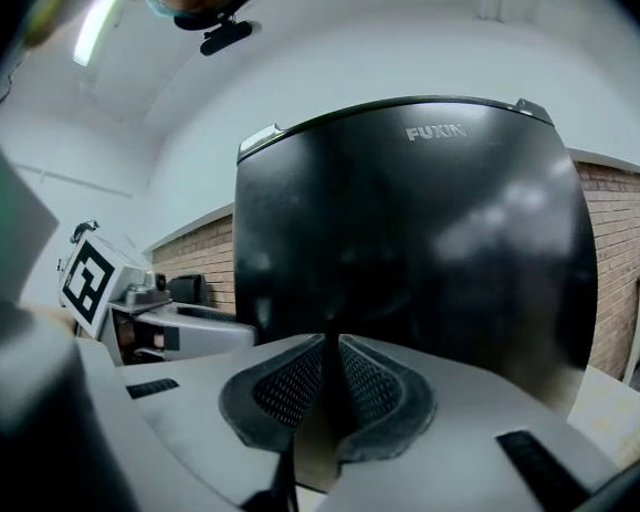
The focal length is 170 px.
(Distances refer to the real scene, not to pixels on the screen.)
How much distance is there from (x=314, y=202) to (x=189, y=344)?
147 millimetres

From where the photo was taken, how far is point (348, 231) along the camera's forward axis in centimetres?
11.9

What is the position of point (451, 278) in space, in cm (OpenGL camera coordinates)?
(9.0, -1.6, -9.6)

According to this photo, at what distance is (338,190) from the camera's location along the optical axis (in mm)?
122

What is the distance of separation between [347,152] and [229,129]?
1.214m

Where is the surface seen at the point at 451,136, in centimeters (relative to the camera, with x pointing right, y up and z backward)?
(10.6, 9.8, -9.5)

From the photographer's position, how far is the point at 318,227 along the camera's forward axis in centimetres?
12.6

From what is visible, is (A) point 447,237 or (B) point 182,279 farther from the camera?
(B) point 182,279

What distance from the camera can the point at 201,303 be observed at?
2.720 ft

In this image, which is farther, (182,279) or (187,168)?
(187,168)

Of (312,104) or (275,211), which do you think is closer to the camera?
(275,211)

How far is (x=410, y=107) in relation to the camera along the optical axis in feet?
0.340

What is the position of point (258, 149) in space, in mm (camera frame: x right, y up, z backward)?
(-65, 107, -149)

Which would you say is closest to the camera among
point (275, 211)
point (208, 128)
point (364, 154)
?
point (364, 154)

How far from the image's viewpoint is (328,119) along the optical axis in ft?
0.413

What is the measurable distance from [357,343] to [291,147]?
16.7 centimetres

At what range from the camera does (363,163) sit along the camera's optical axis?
117 millimetres

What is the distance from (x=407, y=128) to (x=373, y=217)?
0.083 metres

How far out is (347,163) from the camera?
120mm

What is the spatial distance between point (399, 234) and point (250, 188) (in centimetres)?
14.0

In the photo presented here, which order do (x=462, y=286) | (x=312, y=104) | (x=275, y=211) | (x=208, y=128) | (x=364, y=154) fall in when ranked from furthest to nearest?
(x=208, y=128) > (x=312, y=104) > (x=275, y=211) > (x=364, y=154) > (x=462, y=286)

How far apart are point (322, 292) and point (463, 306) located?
0.104m

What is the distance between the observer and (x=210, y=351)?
0.367 ft
